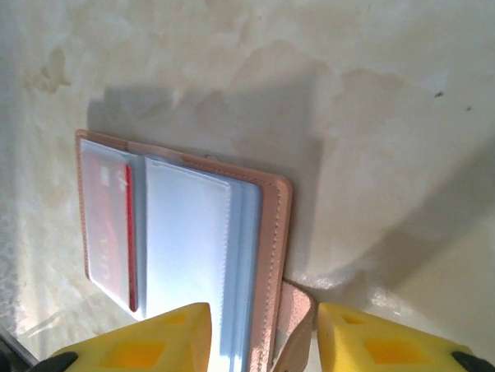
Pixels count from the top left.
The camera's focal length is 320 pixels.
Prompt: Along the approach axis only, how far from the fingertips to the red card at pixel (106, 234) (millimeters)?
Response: 93 mm

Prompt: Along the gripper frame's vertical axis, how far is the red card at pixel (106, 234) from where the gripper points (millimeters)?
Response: 30 mm down

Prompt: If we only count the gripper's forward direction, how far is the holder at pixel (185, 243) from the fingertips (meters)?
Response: 0.054 m

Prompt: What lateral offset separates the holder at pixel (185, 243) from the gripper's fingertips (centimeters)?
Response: 3.6 cm left

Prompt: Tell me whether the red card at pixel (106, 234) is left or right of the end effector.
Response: Left

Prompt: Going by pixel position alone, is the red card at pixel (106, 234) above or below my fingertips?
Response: Above

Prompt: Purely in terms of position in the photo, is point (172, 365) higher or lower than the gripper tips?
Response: Lower

